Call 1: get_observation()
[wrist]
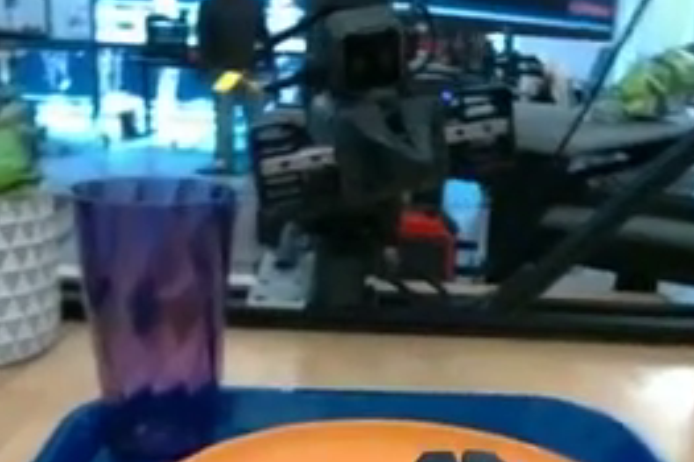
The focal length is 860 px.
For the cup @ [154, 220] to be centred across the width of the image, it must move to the right.
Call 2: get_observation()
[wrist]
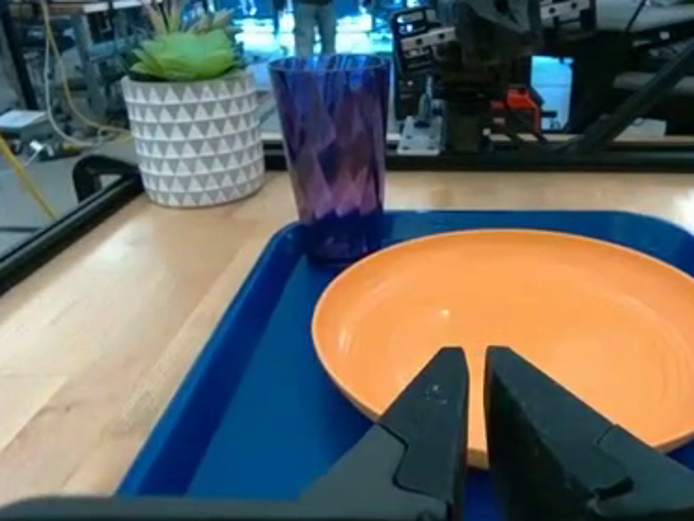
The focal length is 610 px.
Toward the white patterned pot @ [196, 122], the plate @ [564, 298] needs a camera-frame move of 12.9 inches to the left, 6.7 inches up and 6.0 inches forward.
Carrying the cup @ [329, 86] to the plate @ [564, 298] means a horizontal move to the right in the frame.
